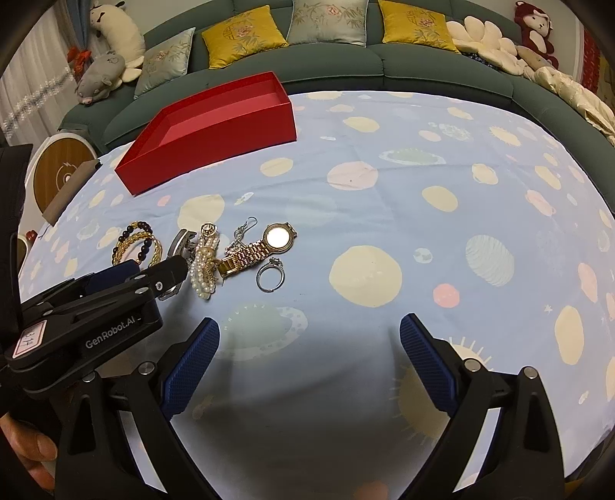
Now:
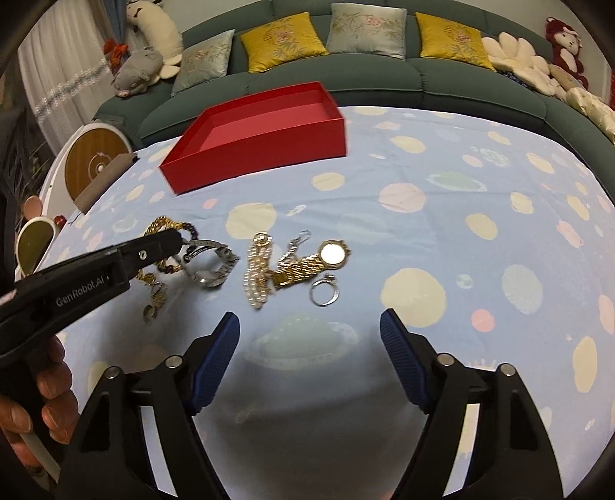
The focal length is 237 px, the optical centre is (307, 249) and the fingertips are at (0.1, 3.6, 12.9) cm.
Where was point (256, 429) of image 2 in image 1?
[218, 423]
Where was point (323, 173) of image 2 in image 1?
[272, 159]
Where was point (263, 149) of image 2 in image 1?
[215, 141]
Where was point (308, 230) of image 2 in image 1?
[254, 216]
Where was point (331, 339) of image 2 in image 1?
[280, 325]
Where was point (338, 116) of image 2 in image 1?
[286, 101]
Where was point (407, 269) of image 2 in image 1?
[357, 247]
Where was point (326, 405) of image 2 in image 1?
[282, 395]
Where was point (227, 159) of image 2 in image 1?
[180, 155]
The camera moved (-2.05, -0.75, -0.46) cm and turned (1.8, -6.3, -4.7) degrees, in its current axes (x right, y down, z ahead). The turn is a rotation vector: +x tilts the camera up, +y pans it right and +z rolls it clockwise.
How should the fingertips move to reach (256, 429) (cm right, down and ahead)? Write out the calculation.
In image 1: (218, 423)
Lens distortion: too large to triangulate
Estimated depth ≈ 11.3 cm
Right of the camera ≈ -3.1 cm
Down from the camera ≈ 11.1 cm
Offset = (right, down, depth) - fingertips = (-3.1, 11.1, 11.3) - (0.1, 3.6, 12.9) = (-3.2, 7.5, -1.6) cm
Between the fingers? no
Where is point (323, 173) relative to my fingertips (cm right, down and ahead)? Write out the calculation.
In image 1: (272, 159)
Lens distortion: too large to triangulate
Estimated depth ≈ 25.4 cm
Right of the camera ≈ 1.8 cm
Down from the camera ≈ -8.5 cm
Offset = (right, down, depth) - fingertips = (1.8, -8.5, 25.4) - (0.1, 3.6, 12.9) = (1.7, -12.1, 12.5) cm
Between the fingers? no
